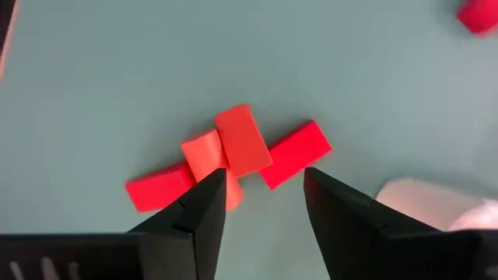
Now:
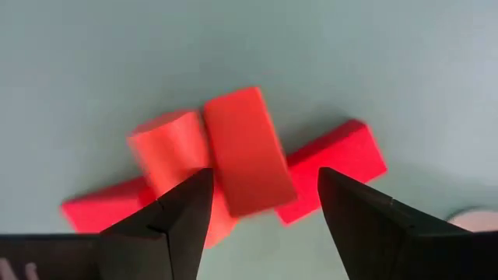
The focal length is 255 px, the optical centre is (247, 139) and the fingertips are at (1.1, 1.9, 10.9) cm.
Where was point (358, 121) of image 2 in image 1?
[311, 121]
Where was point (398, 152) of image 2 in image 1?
[340, 140]
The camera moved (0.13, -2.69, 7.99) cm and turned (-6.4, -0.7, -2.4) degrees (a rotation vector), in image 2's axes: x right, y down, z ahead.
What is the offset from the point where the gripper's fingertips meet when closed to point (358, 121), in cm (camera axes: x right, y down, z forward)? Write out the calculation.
In image 1: (311, 121)
Lens distortion: small
Corrected for the turn = (311, 121) rotated by (6.4, 0.7, 2.4) degrees = (317, 95)
Shift in x = 317 - 358 = -41 px
Pixels from centre = 317 - 247 = 70 px
Depth = (focal length * move right - pixels from centre * move ahead) / shift = (255 * 0.13 - 70 * 7.99) / (-41) = (33.15 - 559.3) / (-41) = -526.15 / (-41) = 12.8 cm
Right of the camera = (x - centre x) * depth / focal length = (358 - 247) * 12.8 / 255 = 5.6 cm
Down from the camera = (y - centre y) * depth / focal length = (121 - 139) * 12.8 / 255 = -0.9 cm
From the fingertips = (right, down, depth) - fingertips = (5.6, -0.9, 12.8) - (1.1, 1.9, 10.9) = (4.5, -2.8, 1.9) cm
Between the fingers? no
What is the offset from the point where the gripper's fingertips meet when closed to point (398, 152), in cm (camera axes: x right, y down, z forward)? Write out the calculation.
In image 1: (340, 140)
Lens distortion: small
Corrected for the turn = (340, 140) rotated by (6.4, 0.7, 2.4) degrees = (344, 115)
Shift in x = 344 - 398 = -54 px
Pixels from centre = 344 - 247 = 97 px
Depth = (focal length * move right - pixels from centre * move ahead) / shift = (255 * 0.13 - 97 * 7.99) / (-54) = (33.15 - 775.03) / (-54) = -741.88 / (-54) = 13.7 cm
Right of the camera = (x - centre x) * depth / focal length = (398 - 247) * 13.7 / 255 = 8.1 cm
Down from the camera = (y - centre y) * depth / focal length = (152 - 139) * 13.7 / 255 = 0.7 cm
From the fingertips = (right, down, depth) - fingertips = (8.1, 0.7, 13.7) - (1.1, 1.9, 10.9) = (7.0, -1.2, 2.8) cm
Between the fingers? no
